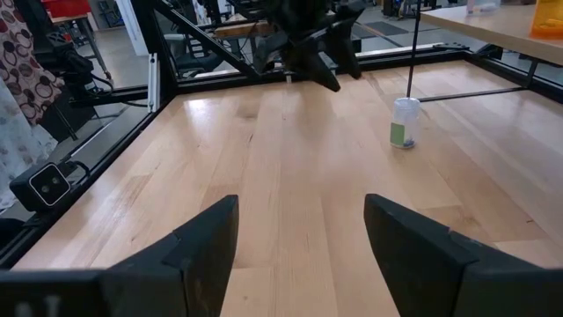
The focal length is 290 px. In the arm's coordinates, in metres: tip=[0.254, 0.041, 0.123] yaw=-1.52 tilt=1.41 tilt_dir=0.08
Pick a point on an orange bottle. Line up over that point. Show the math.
Orange bottle: at (544, 31)
Going straight down, the gripper lands: below the picture
Gap right in the picture ≈ 0.212 m
Gap up in the picture ≈ 0.168 m
Picture right, in the arm's axes = (cos(yaw), sin(yaw)) = (cos(-1.52), sin(-1.52)) = (0.051, -0.999)
Picture up, in the arm's axes = (-sin(yaw), cos(yaw)) = (0.999, 0.051)
Move = gap right × picture right + gap up × picture up = 0.212 × (0.051, -0.999) + 0.168 × (0.999, 0.051) = (0.179, -0.203) m
Target = tip + move = (0.254, 0.041) + (0.179, -0.203) = (0.433, -0.162) m
Distance to move = √(0.179² + (-0.203)²) = 0.271 m
Lined up before moving (within 0.02 m)? 0.271 ≥ 0.02, so no
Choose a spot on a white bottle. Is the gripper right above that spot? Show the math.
White bottle: at (407, 105)
Going straight down, the gripper lands: below the picture
Gap right in the picture ≈ 0.144 m
Gap up in the picture ≈ 0.263 m
Picture right, in the arm's axes = (cos(yaw), sin(yaw)) = (cos(-1.52), sin(-1.52)) = (0.051, -0.999)
Picture up, in the arm's axes = (-sin(yaw), cos(yaw)) = (0.999, 0.051)
Move = gap right × picture right + gap up × picture up = 0.144 × (0.051, -0.999) + 0.263 × (0.999, 0.051) = (0.270, -0.130) m
Target = tip + move = (0.254, 0.041) + (0.270, -0.130) = (0.524, -0.089) m
Distance to move = √(0.270² + (-0.130)²) = 0.300 m
Lined up (within 0.02 m)? 0.300 ≥ 0.02, so no
